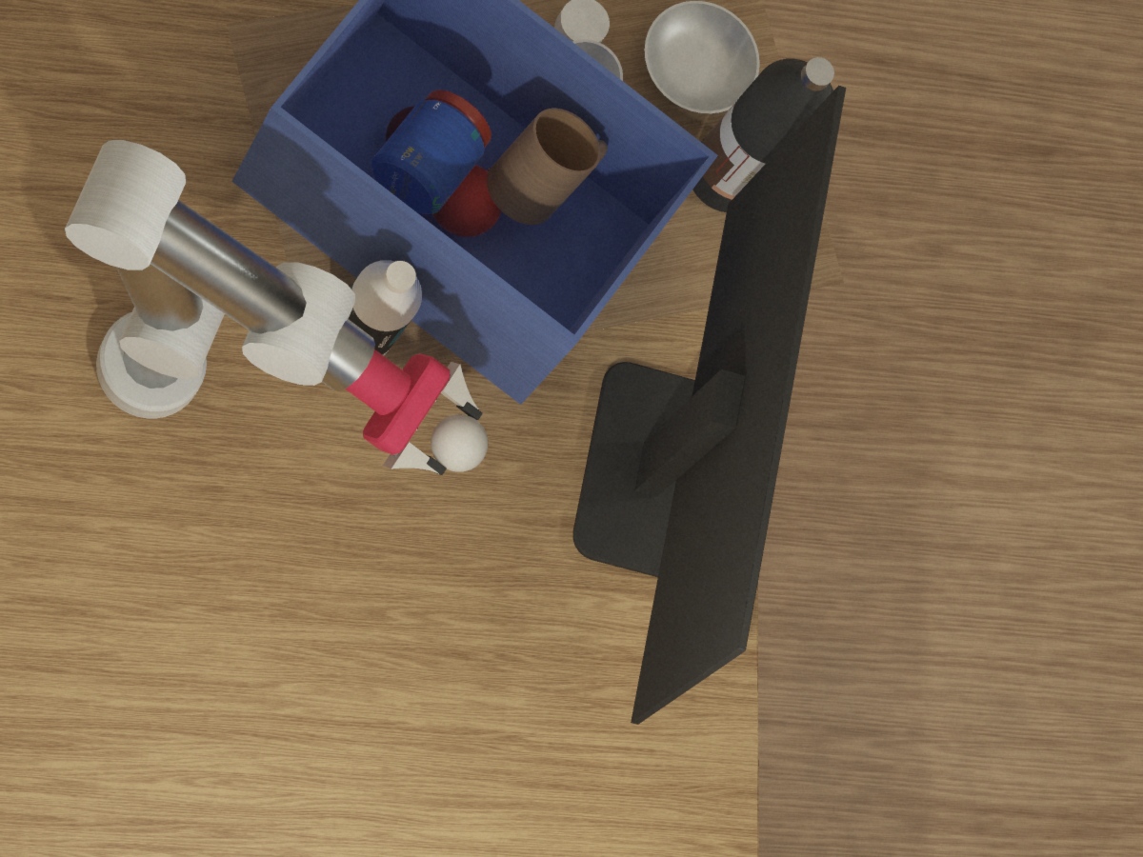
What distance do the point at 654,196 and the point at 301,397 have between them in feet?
1.419

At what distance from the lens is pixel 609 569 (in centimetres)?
377.7

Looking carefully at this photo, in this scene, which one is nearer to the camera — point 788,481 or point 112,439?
point 112,439

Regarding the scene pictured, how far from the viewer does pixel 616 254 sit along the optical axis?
3.872 metres

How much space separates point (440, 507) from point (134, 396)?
337 mm

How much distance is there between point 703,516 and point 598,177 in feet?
1.523

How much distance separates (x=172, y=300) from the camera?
11.301 ft

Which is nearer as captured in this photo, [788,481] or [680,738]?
[680,738]

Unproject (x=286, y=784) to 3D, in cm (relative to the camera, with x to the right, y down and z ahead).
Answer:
(-28.4, 35.5, 362.6)

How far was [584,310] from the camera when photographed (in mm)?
3825

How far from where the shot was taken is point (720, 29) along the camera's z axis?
13.009 ft

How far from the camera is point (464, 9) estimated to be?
375.0 cm

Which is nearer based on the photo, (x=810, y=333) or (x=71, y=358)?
(x=71, y=358)

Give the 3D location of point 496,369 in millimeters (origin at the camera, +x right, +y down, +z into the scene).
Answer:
(-77, -61, 3764)

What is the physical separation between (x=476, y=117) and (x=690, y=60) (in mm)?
339

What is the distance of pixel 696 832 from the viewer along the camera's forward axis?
3726 mm

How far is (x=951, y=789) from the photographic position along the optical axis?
178.18 inches

